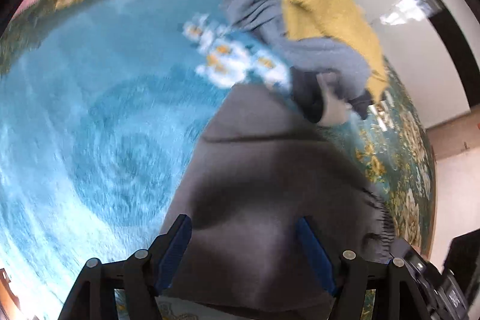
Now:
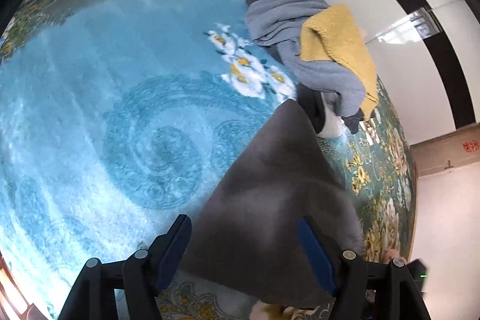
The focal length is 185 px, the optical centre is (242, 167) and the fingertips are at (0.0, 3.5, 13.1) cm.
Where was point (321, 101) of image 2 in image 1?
[318, 84]
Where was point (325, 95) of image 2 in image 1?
[322, 76]
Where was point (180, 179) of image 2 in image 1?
[146, 192]
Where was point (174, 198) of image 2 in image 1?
[141, 212]
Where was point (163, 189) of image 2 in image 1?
[129, 204]
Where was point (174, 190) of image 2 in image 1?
[141, 204]
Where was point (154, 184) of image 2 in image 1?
[118, 199]
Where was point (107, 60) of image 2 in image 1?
[77, 73]
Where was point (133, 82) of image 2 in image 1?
[101, 92]
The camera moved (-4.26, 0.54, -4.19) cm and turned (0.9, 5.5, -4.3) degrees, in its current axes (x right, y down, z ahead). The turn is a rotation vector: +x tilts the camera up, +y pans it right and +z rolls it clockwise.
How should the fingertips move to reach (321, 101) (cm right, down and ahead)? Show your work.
In image 1: (318, 84)
Lens distortion: large, but it mostly cancels out here
Corrected for the turn = (318, 84) rotated by (-0.9, -5.5, 4.3) degrees = (303, 95)
Parallax in x = 303 - 321 = -18 px
Pixels from centre = 303 - 242 = 61 px
Depth = (focal length × move right - pixels from centre × move ahead) / parallax = (185 × (-4.26) - 61 × (-4.19)) / (-18) = (-788.1 - (-255.59)) / (-18) = -532.51 / (-18) = 29.6 cm
Right of the camera ≈ 14.2 cm
Down from the camera ≈ -11.9 cm
From the fingertips = (right, down, depth) - fingertips = (14.2, -11.9, 29.6) - (0.0, 3.5, 13.1) = (14.2, -15.4, 16.5) cm
Is that point where the fingertips would close? no
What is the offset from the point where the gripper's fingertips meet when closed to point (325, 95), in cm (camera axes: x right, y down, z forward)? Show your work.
In image 1: (322, 76)
Lens distortion: large, but it mostly cancels out here
Corrected for the turn = (322, 76) rotated by (-0.9, -5.5, 4.3) degrees = (307, 88)
Parallax in x = 307 - 325 = -18 px
Pixels from centre = 307 - 242 = 65 px
Depth = (focal length × move right - pixels from centre × move ahead) / parallax = (185 × (-4.26) - 65 × (-4.19)) / (-18) = (-788.1 - (-272.35)) / (-18) = -515.75 / (-18) = 28.7 cm
Right of the camera ≈ 14.8 cm
Down from the camera ≈ -12.8 cm
From the fingertips = (right, down, depth) - fingertips = (14.8, -12.8, 28.7) - (0.0, 3.5, 13.1) = (14.8, -16.3, 15.6) cm
Is that point where the fingertips would close? no
